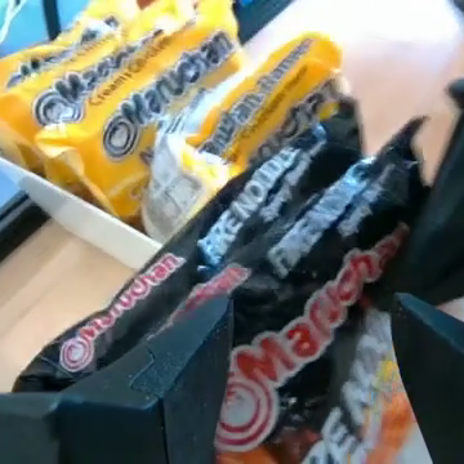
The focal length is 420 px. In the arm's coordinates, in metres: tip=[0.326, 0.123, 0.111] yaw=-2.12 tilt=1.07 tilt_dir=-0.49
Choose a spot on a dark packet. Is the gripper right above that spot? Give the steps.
Dark packet: pixel (294, 258)
Spot straight below the gripper: (312, 337)
Error right in the picture ≈ -0.004 m
Error up in the picture ≈ 0.018 m
Picture right, in the arm's axes = (cos(yaw), sin(yaw)) = (cos(-2.12), sin(-2.12)) = (-0.522, -0.853)
Picture up, in the arm's axes = (-sin(yaw), cos(yaw)) = (0.853, -0.522)
Move = error right · picture right + error up · picture up = -0.004 · (-0.522, -0.853) + 0.018 · (0.853, -0.522) = (0.017, -0.006) m
New position = tip + move = (0.326, 0.123) + (0.017, -0.006) = (0.343, 0.117) m
Length of the move = √(0.017² + (-0.006)²) = 0.018 m
Lined up (within 0.02 m)? 0.018 < 0.02, so yes
